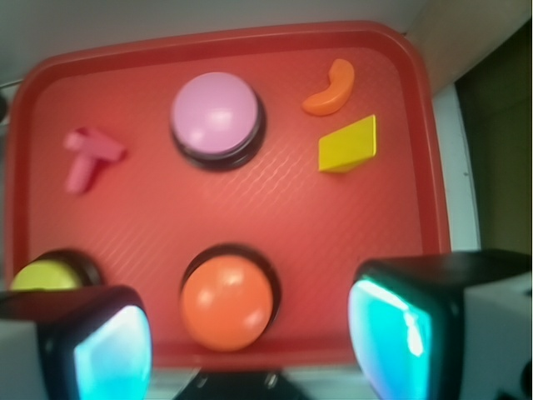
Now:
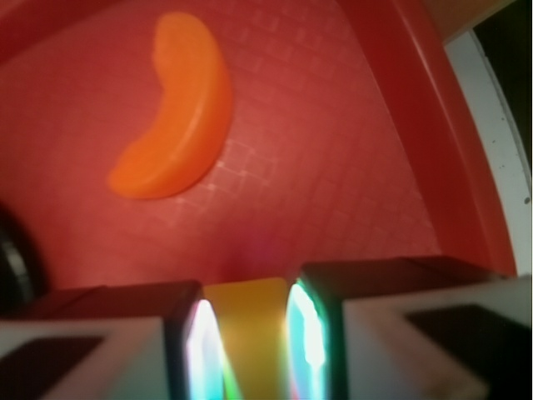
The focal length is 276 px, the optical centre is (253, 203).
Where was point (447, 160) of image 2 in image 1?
[421, 133]
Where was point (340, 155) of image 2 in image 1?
[383, 123]
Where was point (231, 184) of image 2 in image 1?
[341, 120]
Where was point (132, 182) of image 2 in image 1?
[314, 105]
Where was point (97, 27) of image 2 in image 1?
[310, 54]
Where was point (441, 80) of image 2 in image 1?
[426, 105]
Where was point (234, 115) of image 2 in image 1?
[349, 98]
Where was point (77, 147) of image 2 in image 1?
[292, 91]
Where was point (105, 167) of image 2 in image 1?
[299, 101]
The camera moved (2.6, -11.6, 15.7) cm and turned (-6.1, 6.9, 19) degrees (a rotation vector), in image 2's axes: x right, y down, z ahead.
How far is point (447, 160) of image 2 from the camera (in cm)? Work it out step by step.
Same point in image 1: (421, 133)
Lens distortion: too large to triangulate
Depth ≈ 8.7 cm
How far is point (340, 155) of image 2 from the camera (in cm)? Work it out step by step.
Same point in image 1: (383, 123)
Lens distortion: small
Without the rotation = (383, 123) rotated by (6.1, -6.9, -19) degrees = (312, 61)
Shift in y = 61 - 155 = -94 px
Pixels from centre = 61 - 203 = -142 px
Depth = (focal length × move down - pixels from centre × move ahead) / shift = (276 × (-11.6) - (-142) × 15.7) / (-94) = (-3201.6 - (-2229.4)) / (-94) = -972.2 / (-94) = 10.3 cm
